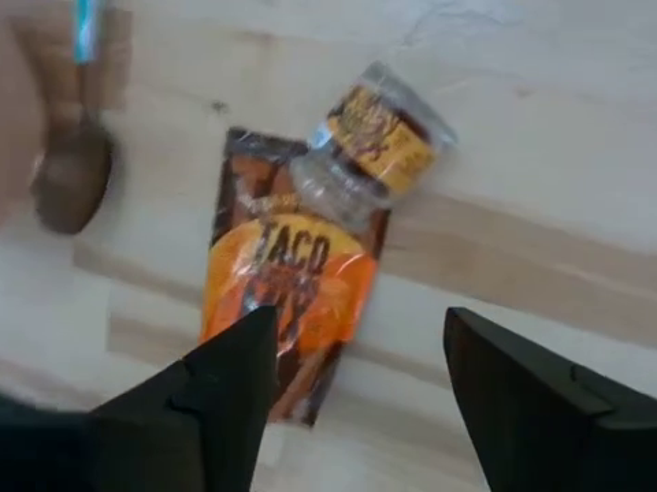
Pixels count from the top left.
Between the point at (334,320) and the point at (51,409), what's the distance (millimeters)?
Approximately 203 mm.
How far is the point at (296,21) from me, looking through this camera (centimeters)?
The camera is 18.6 cm from the point at (296,21).
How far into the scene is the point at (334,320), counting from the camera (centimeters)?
I'd estimate 19.7 cm.
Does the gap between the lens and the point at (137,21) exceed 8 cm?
Yes
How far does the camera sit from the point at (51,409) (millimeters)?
271 mm from the camera.
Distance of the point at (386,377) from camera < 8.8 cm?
No
